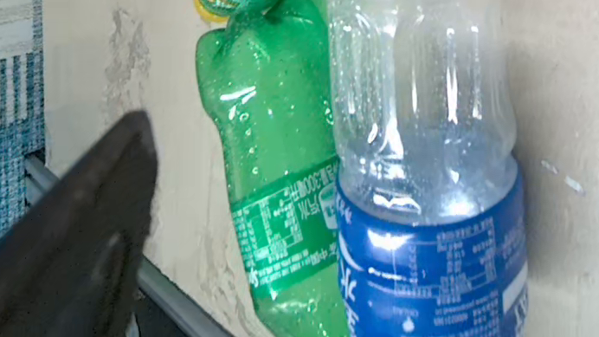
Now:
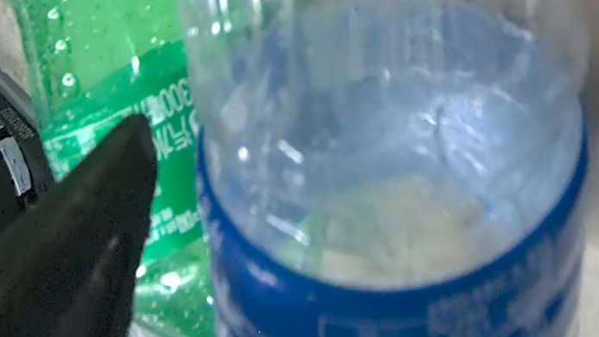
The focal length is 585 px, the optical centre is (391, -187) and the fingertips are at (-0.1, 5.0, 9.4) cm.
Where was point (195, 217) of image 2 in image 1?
[321, 253]
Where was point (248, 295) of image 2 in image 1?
[361, 241]
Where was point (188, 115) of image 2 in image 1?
[317, 194]
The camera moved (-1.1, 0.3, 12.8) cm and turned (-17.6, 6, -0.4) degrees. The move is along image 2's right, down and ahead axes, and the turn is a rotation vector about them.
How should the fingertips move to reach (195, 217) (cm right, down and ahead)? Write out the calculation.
Match in image 1: (321, 253)
Lens distortion: small, but non-square pixels can throw off triangulation
Depth ≈ 12.0 cm
Right of the camera ≈ -4.0 cm
Down from the camera ≈ 7.8 cm
From the fingertips = (right, down, depth) − fingertips = (-4.0, 7.8, 12.0) − (-0.1, 5.0, 9.4) = (-3.9, 2.8, 2.6) cm
Between the fingers? no
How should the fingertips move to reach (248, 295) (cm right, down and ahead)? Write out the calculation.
Match in image 1: (361, 241)
Lens distortion: small, but non-square pixels can throw off triangulation
Depth ≈ 7.7 cm
Right of the camera ≈ -1.9 cm
Down from the camera ≈ 6.0 cm
From the fingertips = (right, down, depth) − fingertips = (-1.9, 6.0, 7.7) − (-0.1, 5.0, 9.4) = (-1.8, 1.0, -1.7) cm
Between the fingers? yes
